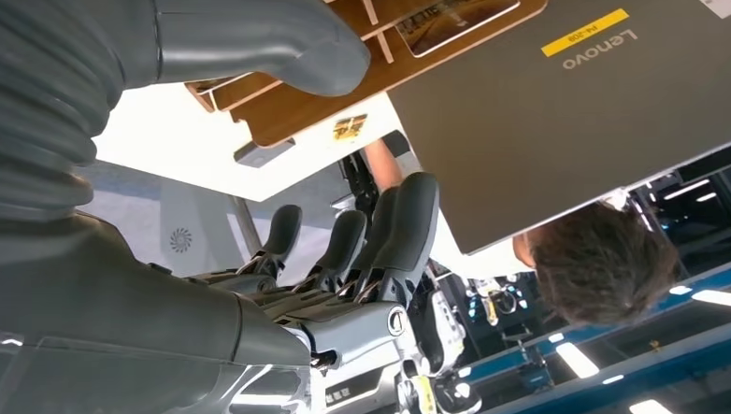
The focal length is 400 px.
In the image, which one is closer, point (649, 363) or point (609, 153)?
point (609, 153)

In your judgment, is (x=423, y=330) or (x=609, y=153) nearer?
(x=609, y=153)

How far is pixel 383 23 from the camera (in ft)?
0.724

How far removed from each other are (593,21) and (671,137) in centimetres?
12.7

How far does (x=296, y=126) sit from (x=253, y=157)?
0.376m

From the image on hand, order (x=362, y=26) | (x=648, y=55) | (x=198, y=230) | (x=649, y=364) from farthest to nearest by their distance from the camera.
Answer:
(x=649, y=364), (x=198, y=230), (x=648, y=55), (x=362, y=26)

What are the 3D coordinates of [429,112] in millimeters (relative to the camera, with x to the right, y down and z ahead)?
(60, -89, 382)

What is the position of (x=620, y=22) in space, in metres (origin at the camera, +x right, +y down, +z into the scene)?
(0.214, -0.155, 0.339)

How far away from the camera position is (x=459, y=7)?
0.680 feet

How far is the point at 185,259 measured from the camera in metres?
1.463

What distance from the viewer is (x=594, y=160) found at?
0.307 metres

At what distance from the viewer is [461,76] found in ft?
1.252

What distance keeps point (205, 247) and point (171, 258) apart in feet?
0.453

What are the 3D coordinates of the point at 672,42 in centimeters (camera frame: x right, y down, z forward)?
(24.0, -12.9, 31.5)

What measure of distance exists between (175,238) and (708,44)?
154.8 centimetres

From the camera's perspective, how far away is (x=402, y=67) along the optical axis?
0.242 meters

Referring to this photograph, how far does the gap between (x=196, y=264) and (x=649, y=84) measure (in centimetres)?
144.2

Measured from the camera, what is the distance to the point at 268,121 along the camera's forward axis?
0.821ft

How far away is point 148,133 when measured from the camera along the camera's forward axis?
0.454 meters

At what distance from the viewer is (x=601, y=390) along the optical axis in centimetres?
364.0

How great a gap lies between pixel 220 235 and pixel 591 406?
385.5 centimetres

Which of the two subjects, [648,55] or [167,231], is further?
[167,231]

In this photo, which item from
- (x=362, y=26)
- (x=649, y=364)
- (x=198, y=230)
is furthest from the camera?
(x=649, y=364)
